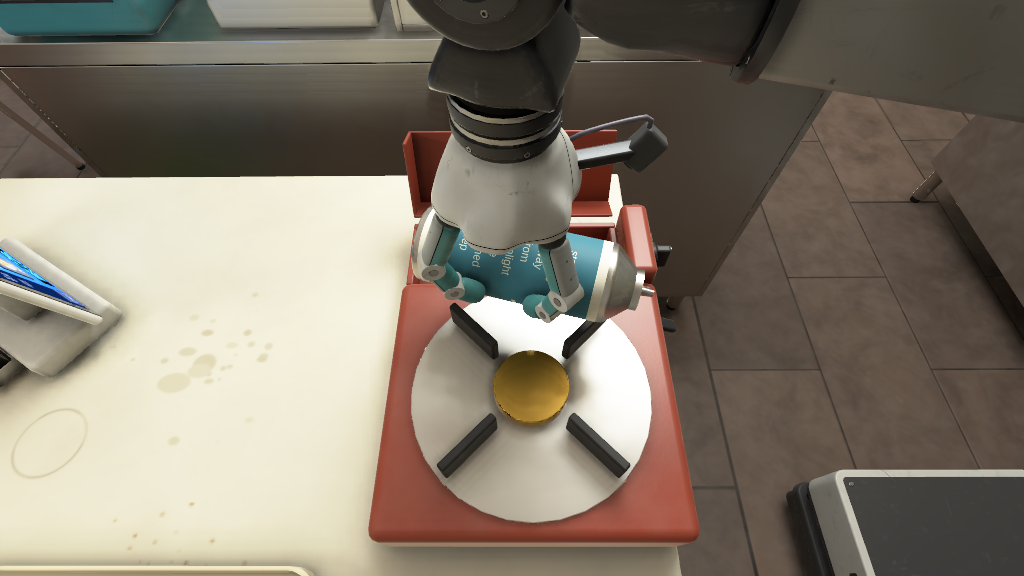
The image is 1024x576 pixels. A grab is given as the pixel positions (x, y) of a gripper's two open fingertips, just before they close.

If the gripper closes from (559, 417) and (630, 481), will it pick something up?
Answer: Yes

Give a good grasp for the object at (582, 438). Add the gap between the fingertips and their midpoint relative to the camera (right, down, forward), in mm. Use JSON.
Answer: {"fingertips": [[582, 461], [605, 435]], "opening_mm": 30, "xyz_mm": [70, 135, 405]}

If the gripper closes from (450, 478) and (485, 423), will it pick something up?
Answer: No

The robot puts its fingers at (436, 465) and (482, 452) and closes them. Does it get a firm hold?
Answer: No

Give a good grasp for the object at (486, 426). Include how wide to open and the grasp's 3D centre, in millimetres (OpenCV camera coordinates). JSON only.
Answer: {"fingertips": [[457, 435], [481, 462]], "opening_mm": 31, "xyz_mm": [-36, 136, 406]}

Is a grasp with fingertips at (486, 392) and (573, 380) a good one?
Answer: Yes

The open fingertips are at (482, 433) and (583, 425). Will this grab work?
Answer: No

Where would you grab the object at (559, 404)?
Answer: [[483, 385], [579, 393]]

